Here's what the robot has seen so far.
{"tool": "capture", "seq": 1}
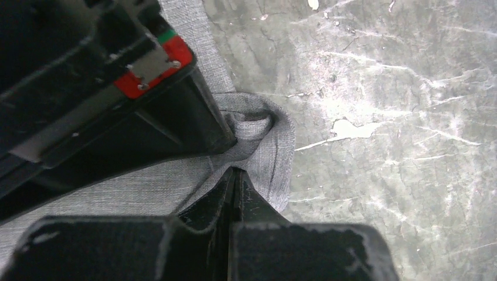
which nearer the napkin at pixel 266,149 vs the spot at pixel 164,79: The spot at pixel 164,79
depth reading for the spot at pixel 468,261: 225 millimeters
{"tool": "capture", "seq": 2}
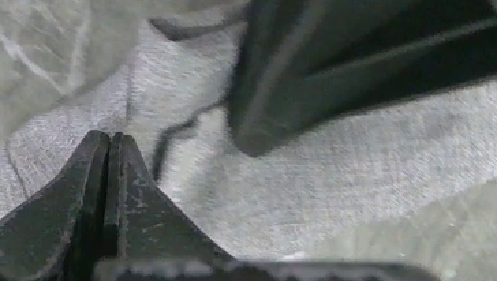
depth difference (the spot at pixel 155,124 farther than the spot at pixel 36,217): 89 millimeters
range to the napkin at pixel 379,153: 210 millimeters
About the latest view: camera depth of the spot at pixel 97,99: 179 millimeters
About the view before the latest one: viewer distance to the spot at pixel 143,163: 114 millimeters
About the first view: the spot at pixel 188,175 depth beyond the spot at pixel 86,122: 104 millimeters
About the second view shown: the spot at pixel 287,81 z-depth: 155 millimeters
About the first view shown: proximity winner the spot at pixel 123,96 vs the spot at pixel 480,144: The spot at pixel 123,96
